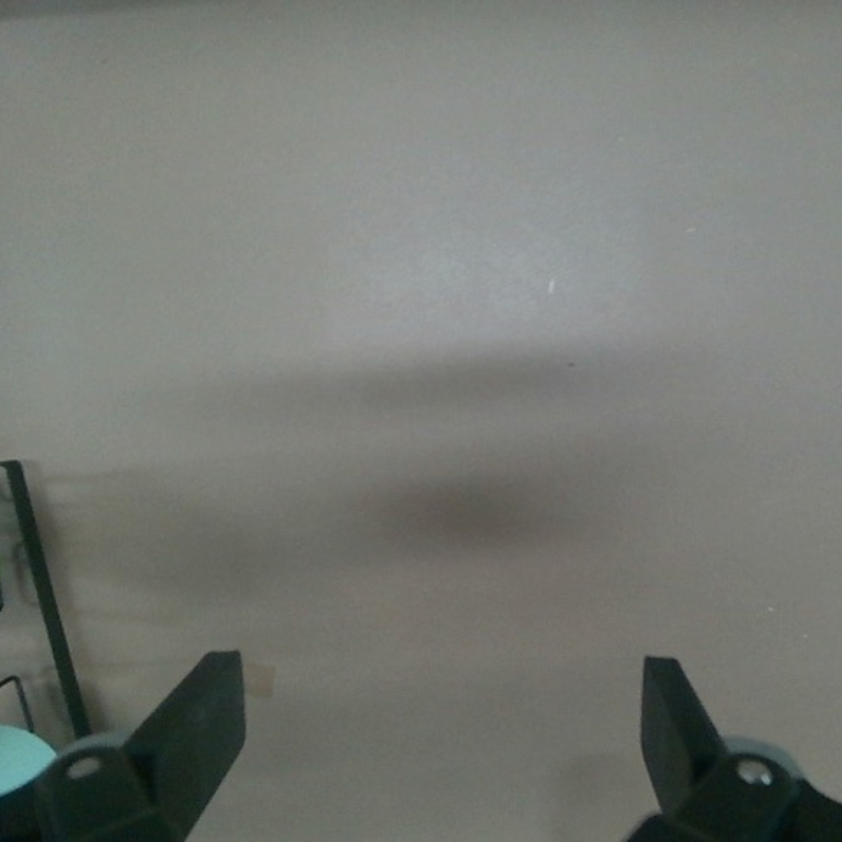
Input: Determine how far the end effector tips are from the holder at (35, 579). Round it. Reply in plain English.
Output: Right now, the holder at (35, 579) is 16 inches from the gripper tips.
